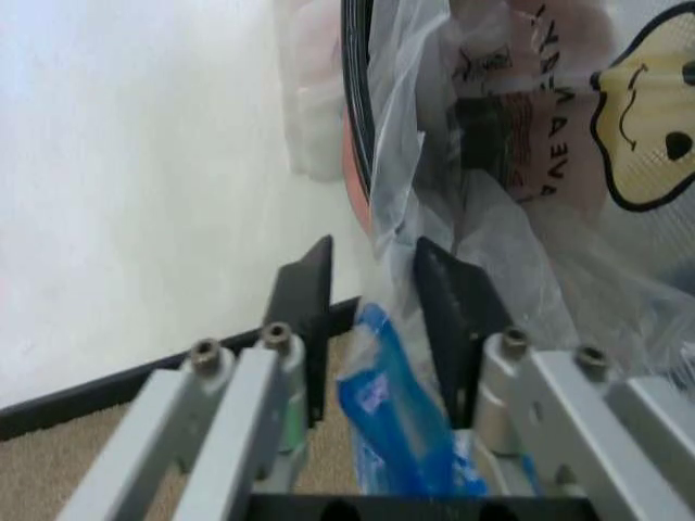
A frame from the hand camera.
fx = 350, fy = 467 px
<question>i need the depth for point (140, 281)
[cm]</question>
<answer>Depth: 47.6 centimetres.</answer>
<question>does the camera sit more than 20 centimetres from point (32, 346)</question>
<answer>yes</answer>
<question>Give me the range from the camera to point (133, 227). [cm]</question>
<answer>Estimated at 43.7 centimetres.</answer>
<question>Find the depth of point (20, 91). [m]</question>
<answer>I'd estimate 0.346 metres.</answer>
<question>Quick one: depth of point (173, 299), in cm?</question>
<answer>Close to 50.0 centimetres.</answer>
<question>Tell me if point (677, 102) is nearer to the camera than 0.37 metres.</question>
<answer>yes</answer>
